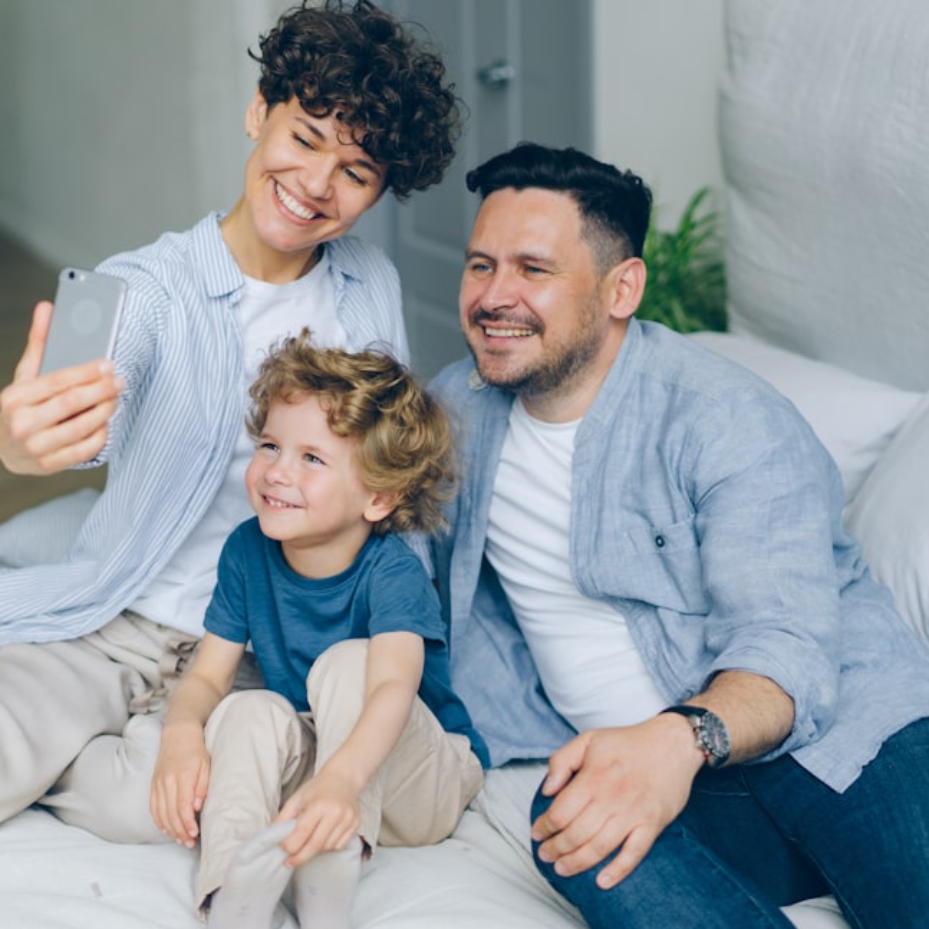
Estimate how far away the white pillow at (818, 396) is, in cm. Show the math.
Edges: (692, 335), (850, 500)
Real size ~ 34.2 cm
Size in pixels = sqrt((850 - 692)**2 + (500 - 335)**2) = 228 px
Focal length ~ 1510 px
Distance from the camera = focal length * real size / size in pixels = 1510 * 34.2 / 228 = 226.5 cm
